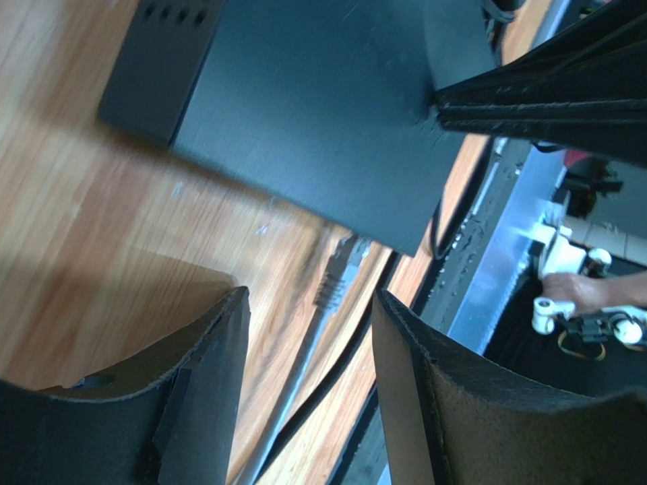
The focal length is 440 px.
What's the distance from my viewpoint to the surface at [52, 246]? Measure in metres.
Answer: The camera is 0.091 m from the surface at [52, 246].
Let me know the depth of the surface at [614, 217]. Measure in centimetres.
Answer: It's roughly 415.2 cm from the lens.
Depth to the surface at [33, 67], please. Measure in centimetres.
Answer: 7.6 cm or so.
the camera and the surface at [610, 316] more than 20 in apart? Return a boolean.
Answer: True
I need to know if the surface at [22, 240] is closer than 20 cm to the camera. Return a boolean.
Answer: True
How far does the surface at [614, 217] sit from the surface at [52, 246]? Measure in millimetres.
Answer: 4936 mm or so.
